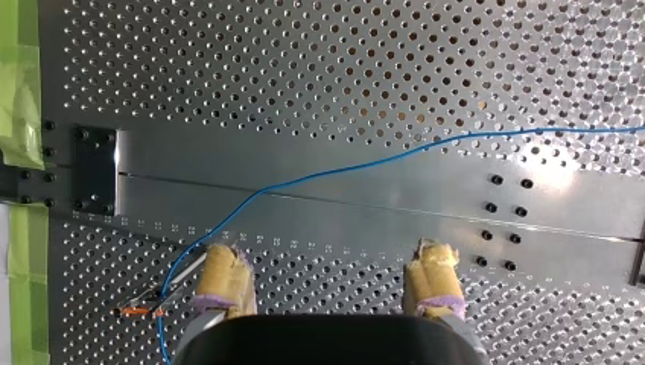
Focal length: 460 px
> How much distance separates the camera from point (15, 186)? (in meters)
0.539
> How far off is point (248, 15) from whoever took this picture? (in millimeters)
479
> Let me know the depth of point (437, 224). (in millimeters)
498
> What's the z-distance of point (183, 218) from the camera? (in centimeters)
52.6
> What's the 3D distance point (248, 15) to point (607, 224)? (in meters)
0.433
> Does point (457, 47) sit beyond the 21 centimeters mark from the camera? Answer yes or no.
Yes.
